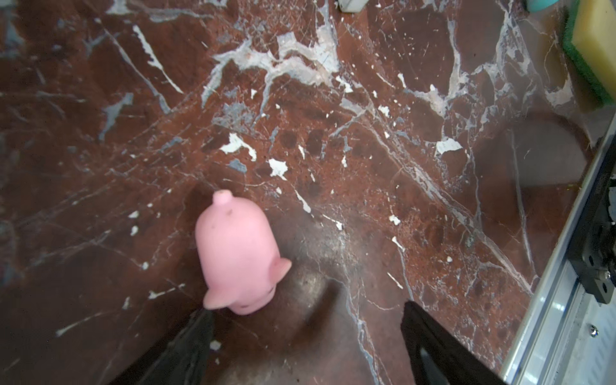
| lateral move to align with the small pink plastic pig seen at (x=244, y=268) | left 2.3cm |
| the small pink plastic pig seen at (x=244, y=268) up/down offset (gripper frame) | up 2.6cm |
